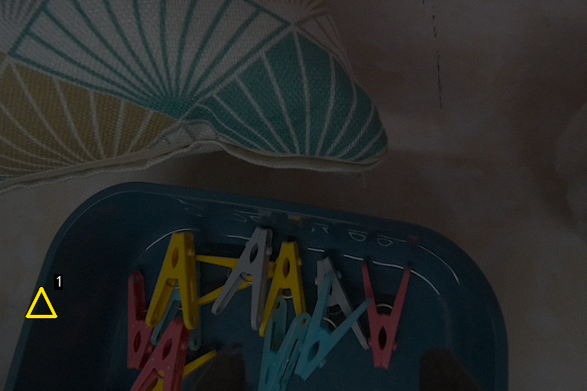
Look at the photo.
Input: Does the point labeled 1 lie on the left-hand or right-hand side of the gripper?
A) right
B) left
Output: B
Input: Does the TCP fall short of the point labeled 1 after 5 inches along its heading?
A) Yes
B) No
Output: B
